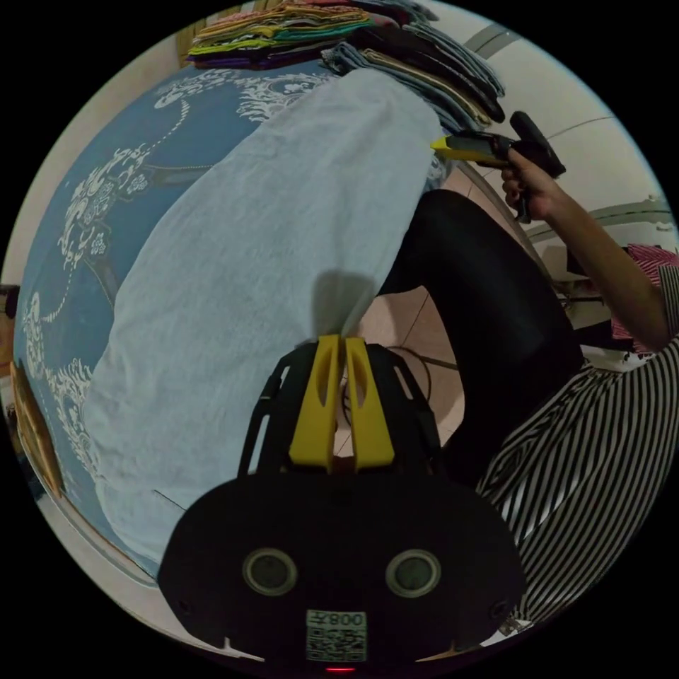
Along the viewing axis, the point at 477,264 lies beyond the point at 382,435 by 16 centimeters.
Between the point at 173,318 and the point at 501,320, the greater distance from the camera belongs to the point at 501,320.
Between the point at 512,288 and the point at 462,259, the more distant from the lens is the point at 462,259.
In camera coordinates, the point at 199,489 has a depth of 20 centimeters.
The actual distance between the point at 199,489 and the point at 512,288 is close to 52 centimeters.
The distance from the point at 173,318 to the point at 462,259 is 38 centimeters.
